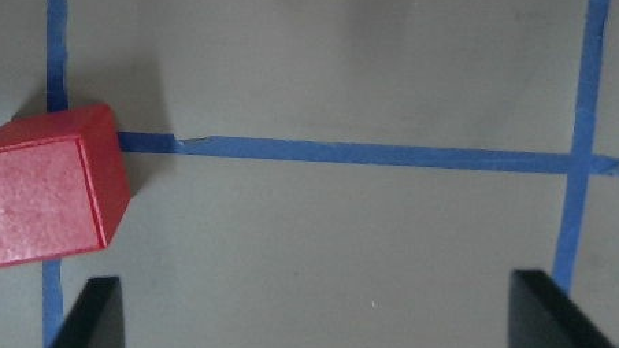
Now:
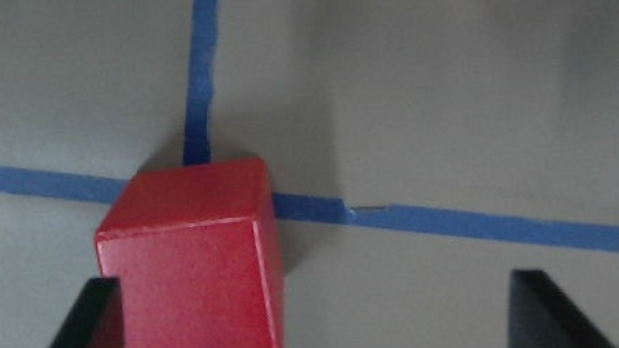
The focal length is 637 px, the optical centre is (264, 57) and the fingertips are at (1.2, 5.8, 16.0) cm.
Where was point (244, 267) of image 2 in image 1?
[74, 174]
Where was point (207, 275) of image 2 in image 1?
[46, 181]
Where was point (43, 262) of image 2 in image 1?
out of view
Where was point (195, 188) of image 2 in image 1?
[48, 125]
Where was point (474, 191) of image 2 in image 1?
[273, 122]
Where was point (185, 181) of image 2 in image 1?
[43, 122]
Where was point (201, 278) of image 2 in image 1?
[43, 184]
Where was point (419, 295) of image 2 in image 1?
[236, 206]
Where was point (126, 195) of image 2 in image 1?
out of view
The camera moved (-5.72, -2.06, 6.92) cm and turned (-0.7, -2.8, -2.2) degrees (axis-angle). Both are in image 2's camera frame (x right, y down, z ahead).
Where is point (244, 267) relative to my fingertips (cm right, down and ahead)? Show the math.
In image 1: (74, 174)
Lens distortion: small
Corrected for the turn = (74, 174) rotated by (0.7, 2.8, 2.2) degrees = (104, 158)
Disparity in x = 104 - 244 = -140 px
Pixels from centre = 104 - 264 = -160 px
Depth = (focal length * move right - pixels from centre * move ahead) / disparity = (637 * (-5.72) - (-160) * 6.92) / (-140) = (-3643.64 - (-1107.2)) / (-140) = -2536.44 / (-140) = 18.1 cm
Right of the camera = (x - centre x) * depth / focal length = (244 - 264) * 18.1 / 637 = -0.6 cm
Down from the camera = (y - centre y) * depth / focal length = (267 - 57) * 18.1 / 637 = 6.0 cm
From the fingertips = (right, down, depth) - fingertips = (-0.6, 6.0, 18.1) - (1.2, 5.8, 16.0) = (-1.8, 0.2, 2.1) cm
Between the fingers? no
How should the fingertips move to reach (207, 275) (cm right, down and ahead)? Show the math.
In image 1: (46, 181)
Lens distortion: small
Corrected for the turn = (46, 181) rotated by (0.7, 2.8, 2.2) degrees = (76, 163)
Disparity in x = 76 - 207 = -131 px
Pixels from centre = 76 - 264 = -188 px
Depth = (focal length * move right - pixels from centre * move ahead) / disparity = (637 * (-5.72) - (-188) * 6.92) / (-131) = (-3643.64 - (-1300.96)) / (-131) = -2342.68 / (-131) = 17.9 cm
Right of the camera = (x - centre x) * depth / focal length = (207 - 264) * 17.9 / 637 = -1.6 cm
Down from the camera = (y - centre y) * depth / focal length = (275 - 57) * 17.9 / 637 = 6.1 cm
From the fingertips = (right, down, depth) - fingertips = (-1.6, 6.1, 17.9) - (1.2, 5.8, 16.0) = (-2.8, 0.3, 1.9) cm
Between the fingers? no
